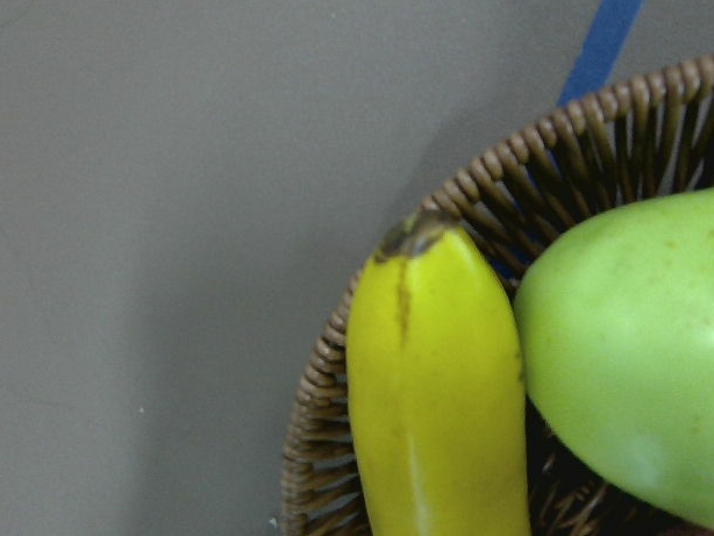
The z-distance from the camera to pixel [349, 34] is 16.0 centimeters.
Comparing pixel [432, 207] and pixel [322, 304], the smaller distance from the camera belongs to pixel [432, 207].
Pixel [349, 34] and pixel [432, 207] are 7.0 centimeters apart.
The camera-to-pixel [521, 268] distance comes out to 14.2 centimeters.
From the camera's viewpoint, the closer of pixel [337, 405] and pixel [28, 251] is pixel [337, 405].
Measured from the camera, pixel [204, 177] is 17.8 centimeters away.
